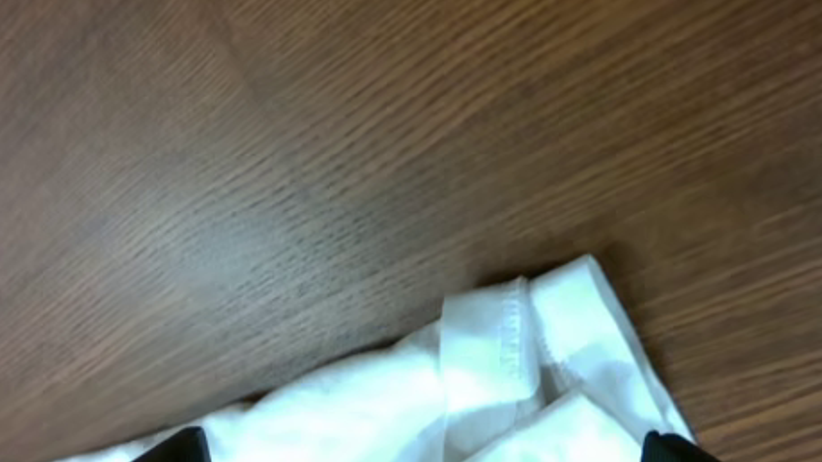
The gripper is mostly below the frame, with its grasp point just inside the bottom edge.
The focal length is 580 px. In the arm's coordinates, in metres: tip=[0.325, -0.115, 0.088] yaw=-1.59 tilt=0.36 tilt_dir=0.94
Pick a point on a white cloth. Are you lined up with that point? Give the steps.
White cloth: pixel (441, 453)
Going straight down, the gripper lands at: (522, 305)
Gap right in the image ≈ -0.026 m
Gap up in the image ≈ -0.058 m
Image right, in the arm's axes = (cos(yaw), sin(yaw)) = (cos(-1.59), sin(-1.59)) = (-0.019, -1.000)
Image up, in the arm's axes = (-sin(yaw), cos(yaw)) = (1.000, -0.019)
Move = gap right * image right + gap up * image up = -0.026 * (-0.019, -1.000) + (-0.058) * (1.000, -0.019) = (-0.058, 0.027) m
Goal = tip + move = (0.325, -0.115) + (-0.058, 0.027) = (0.267, -0.088) m
Distance to move = sqrt((-0.058)^2 + 0.027^2) = 0.064 m
Lined up (within 0.02 m)? 0.064 >= 0.02, so no
